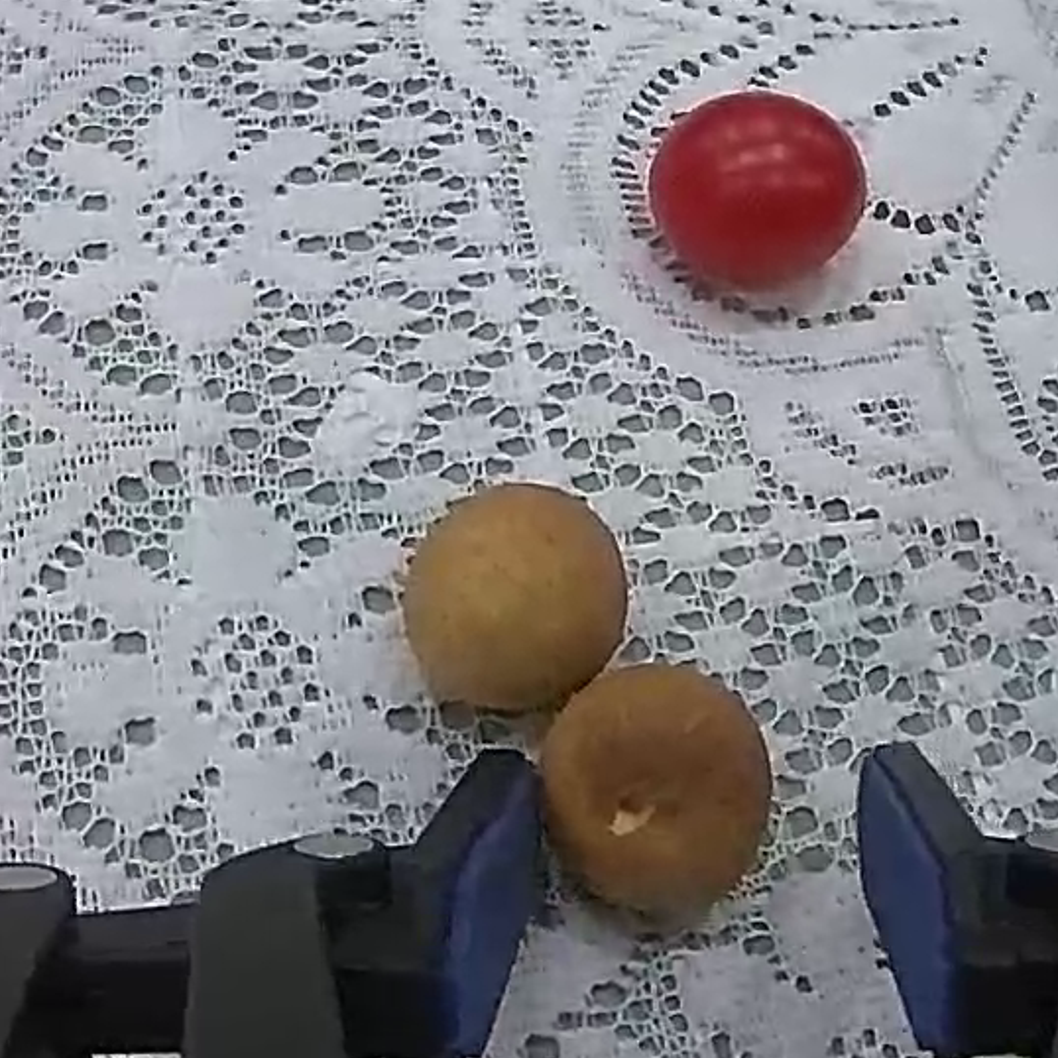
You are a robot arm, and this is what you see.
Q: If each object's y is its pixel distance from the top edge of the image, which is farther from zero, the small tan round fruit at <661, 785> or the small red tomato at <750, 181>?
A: the small tan round fruit
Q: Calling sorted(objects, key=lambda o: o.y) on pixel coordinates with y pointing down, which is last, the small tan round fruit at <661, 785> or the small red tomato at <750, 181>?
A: the small tan round fruit
